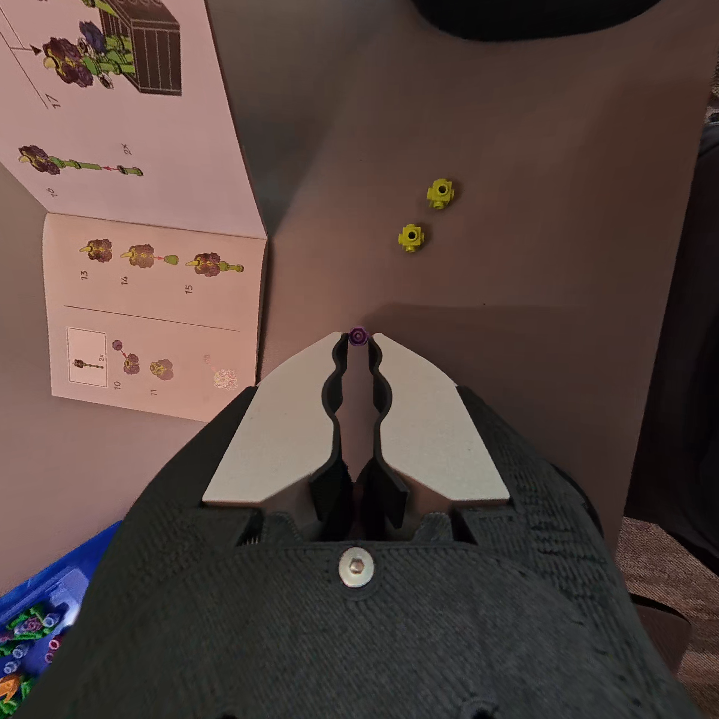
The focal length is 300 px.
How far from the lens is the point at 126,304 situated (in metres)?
0.163

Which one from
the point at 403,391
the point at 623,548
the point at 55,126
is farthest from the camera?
the point at 623,548

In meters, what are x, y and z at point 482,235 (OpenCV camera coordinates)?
(0.059, -0.059, 0.143)

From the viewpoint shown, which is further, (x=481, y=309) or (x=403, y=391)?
(x=481, y=309)

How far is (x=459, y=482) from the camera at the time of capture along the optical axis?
0.067 metres

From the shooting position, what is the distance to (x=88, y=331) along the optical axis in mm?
168

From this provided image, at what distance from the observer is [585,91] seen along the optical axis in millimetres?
132

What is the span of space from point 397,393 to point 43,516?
24.4cm

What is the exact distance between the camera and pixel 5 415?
0.180 m

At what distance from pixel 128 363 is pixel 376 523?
16.1 centimetres

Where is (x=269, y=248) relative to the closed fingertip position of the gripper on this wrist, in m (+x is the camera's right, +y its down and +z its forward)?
(-0.045, -0.047, 0.010)

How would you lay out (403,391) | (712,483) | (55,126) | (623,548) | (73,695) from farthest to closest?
(623,548), (712,483), (55,126), (403,391), (73,695)

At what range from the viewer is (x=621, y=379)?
145 mm

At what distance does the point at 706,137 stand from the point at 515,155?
0.133m

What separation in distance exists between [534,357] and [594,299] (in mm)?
37

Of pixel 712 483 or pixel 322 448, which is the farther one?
pixel 712 483

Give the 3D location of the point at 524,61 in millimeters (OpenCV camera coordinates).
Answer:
(73, -131, 133)

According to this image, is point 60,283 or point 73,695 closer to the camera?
point 73,695

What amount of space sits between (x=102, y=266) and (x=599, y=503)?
0.944 ft

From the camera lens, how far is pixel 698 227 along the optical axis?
148 mm

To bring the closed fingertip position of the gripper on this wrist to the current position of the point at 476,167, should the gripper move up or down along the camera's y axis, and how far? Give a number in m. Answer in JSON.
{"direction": "up", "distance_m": 0.080}

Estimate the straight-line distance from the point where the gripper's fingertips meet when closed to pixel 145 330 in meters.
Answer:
0.118

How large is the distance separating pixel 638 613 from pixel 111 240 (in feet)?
1.329

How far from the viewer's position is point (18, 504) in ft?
0.615

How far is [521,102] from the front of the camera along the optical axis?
0.442ft

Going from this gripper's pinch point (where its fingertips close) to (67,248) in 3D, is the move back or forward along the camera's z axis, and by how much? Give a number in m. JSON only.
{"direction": "forward", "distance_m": 0.019}

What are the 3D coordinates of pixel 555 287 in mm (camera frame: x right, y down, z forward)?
(93, -34, 143)
